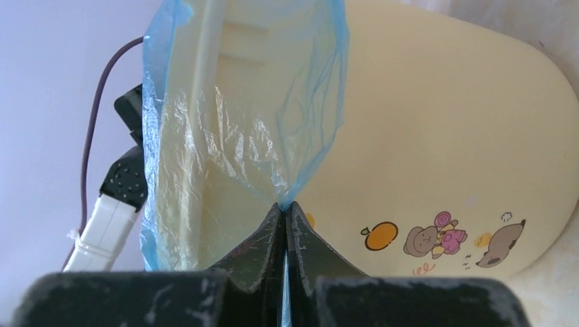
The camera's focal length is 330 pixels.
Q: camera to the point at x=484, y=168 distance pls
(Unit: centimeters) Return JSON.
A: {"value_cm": 17.6}
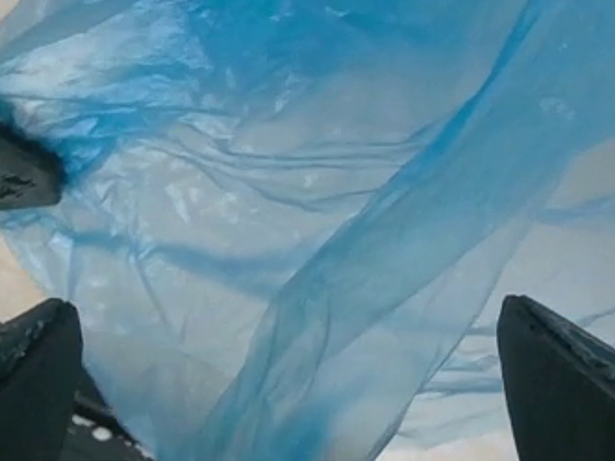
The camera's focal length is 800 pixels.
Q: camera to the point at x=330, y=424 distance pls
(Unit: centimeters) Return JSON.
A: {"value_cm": 14.6}
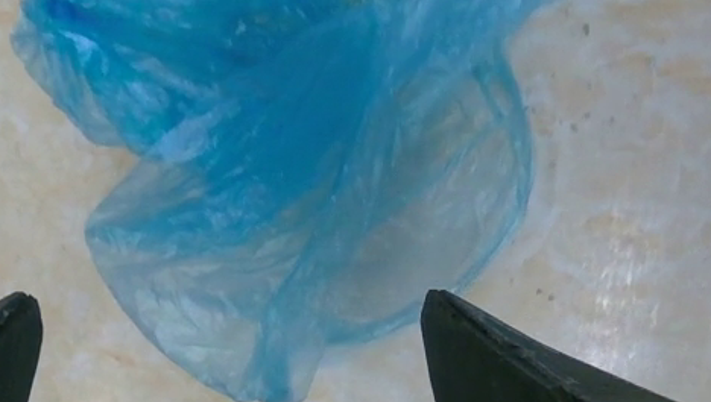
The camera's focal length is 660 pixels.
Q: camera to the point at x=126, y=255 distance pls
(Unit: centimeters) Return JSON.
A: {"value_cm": 28.2}
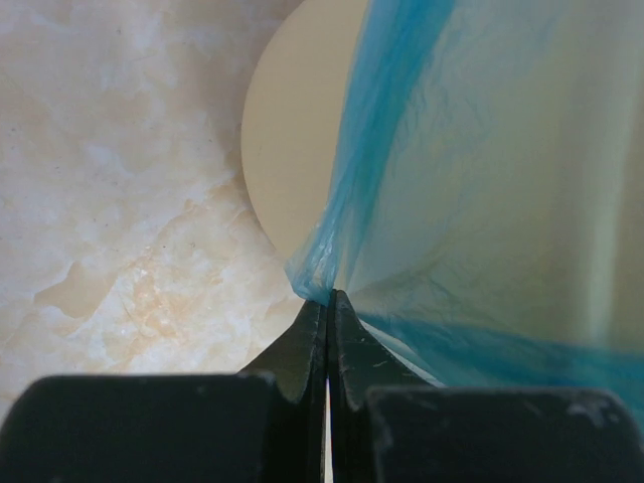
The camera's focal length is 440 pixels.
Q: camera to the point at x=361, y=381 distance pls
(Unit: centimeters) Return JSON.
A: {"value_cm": 7.3}
